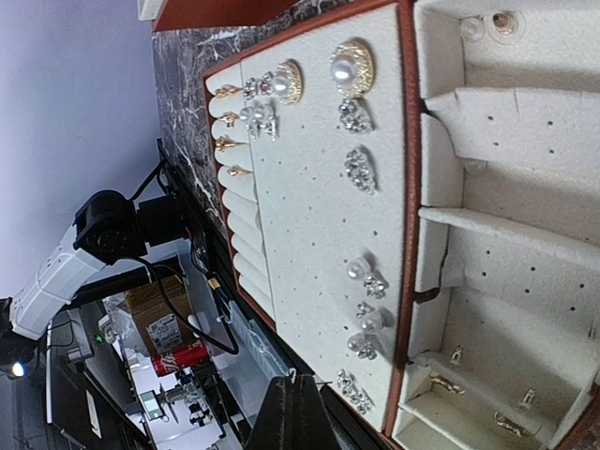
(1) Is distance camera to pixel (300,314) smaller than 100 mm?
A: No
B: Yes
Solution: A
(2) For pixel (149,62) and pixel (243,402), which is farther from the camera?
A: pixel (243,402)
B: pixel (149,62)
Solution: A
(3) Pixel (80,44) closer than pixel (161,432)?
A: No
B: Yes
Solution: B
